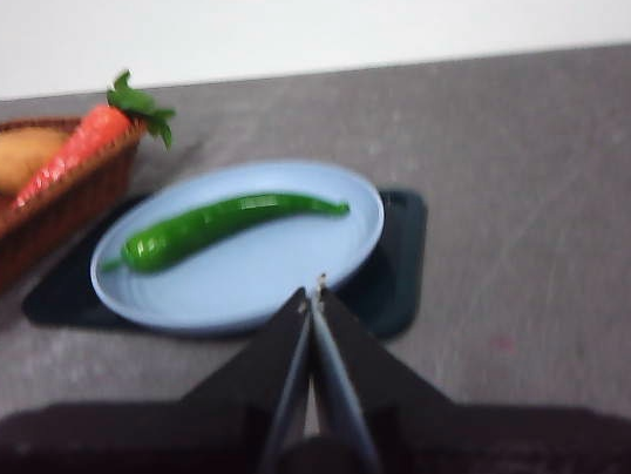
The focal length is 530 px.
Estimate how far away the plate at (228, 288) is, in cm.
34.0
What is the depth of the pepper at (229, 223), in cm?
37.7
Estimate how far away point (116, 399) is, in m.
0.289
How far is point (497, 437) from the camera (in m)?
0.054
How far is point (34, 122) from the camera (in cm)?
54.2
